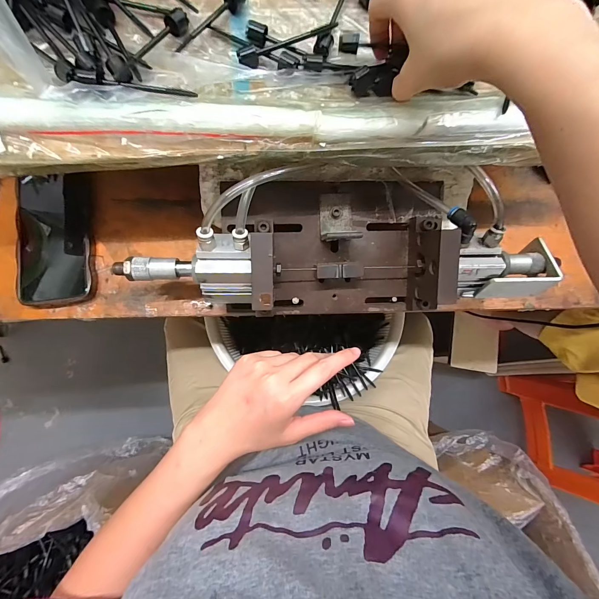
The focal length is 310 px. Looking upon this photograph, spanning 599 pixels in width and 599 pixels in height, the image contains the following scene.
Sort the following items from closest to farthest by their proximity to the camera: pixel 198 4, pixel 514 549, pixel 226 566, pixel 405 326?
pixel 226 566, pixel 514 549, pixel 198 4, pixel 405 326

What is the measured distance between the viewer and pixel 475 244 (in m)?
0.305

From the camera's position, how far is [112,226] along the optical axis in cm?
37.3

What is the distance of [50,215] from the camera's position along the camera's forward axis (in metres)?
0.480

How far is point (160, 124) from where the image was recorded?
0.784ft

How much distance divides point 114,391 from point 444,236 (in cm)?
112.7

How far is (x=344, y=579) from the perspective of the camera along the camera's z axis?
17.5 cm

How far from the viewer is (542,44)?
156mm

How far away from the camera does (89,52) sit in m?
0.243

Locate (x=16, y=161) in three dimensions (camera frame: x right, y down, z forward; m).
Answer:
(-0.225, -0.109, 0.244)

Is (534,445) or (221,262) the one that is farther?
(534,445)

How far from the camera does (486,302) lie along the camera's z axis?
0.397 meters

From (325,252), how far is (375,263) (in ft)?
0.196

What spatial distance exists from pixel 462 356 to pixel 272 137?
0.914m

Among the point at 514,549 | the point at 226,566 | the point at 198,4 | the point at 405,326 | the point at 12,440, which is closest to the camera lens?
the point at 226,566

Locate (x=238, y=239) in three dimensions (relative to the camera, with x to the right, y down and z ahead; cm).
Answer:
(-5.5, -5.4, 27.7)

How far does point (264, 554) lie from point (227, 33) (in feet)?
1.283

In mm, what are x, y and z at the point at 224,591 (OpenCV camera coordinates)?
(-42, 163, 171)

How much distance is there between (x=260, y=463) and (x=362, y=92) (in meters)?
0.359

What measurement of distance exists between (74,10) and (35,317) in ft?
0.984

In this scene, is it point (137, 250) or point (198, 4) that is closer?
point (198, 4)

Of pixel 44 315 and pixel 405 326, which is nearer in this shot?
pixel 44 315

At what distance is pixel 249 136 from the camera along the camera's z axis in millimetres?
247
